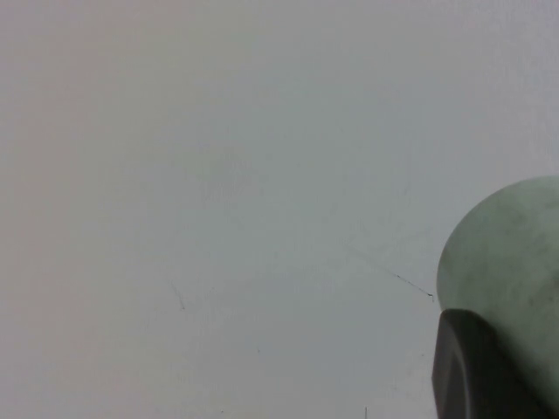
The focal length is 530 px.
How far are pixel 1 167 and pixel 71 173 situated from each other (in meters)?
0.044

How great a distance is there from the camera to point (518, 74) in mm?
306

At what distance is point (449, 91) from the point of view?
1.015 ft

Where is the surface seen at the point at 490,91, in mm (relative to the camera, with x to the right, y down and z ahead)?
(120, -71, 308)

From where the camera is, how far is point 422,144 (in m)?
0.311

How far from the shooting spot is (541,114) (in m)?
0.306

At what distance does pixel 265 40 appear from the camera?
318mm

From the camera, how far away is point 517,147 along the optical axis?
307 millimetres

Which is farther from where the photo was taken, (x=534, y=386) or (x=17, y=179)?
(x=17, y=179)

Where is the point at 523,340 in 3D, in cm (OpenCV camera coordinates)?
(4.0, 2.1, 8.9)

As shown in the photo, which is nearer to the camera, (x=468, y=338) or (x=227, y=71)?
(x=468, y=338)

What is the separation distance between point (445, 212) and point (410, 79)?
80mm

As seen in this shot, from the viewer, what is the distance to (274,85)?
0.318 meters

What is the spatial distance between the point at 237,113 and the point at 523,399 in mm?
263

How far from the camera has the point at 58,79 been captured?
12.90 inches

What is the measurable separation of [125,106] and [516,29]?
0.234 m

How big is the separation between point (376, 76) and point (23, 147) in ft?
0.721

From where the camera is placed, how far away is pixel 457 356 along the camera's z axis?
0.321ft

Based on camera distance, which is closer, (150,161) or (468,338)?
(468,338)

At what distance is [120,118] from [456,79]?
0.201m

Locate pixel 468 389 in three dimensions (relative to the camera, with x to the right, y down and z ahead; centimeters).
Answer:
(3.0, 2.8, 8.5)
